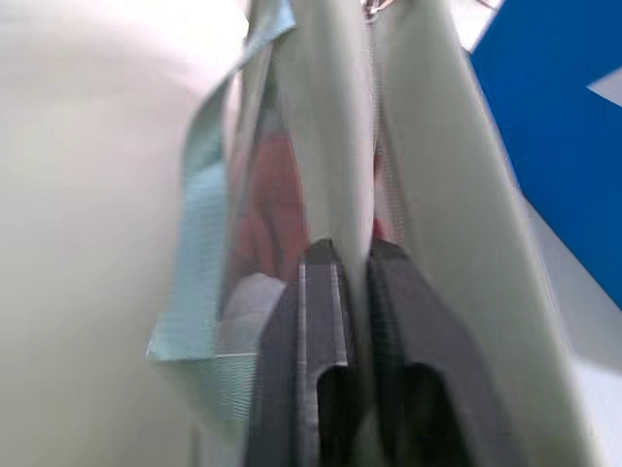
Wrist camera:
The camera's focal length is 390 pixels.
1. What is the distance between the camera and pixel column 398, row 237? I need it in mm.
Around 94 mm
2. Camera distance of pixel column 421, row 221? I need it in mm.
Around 97 mm
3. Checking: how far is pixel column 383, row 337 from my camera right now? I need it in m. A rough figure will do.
Around 0.06 m
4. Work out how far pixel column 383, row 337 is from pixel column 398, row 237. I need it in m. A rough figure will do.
Around 0.04 m
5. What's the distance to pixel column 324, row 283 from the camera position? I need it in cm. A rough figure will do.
Around 7 cm
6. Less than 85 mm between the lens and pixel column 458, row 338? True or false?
True
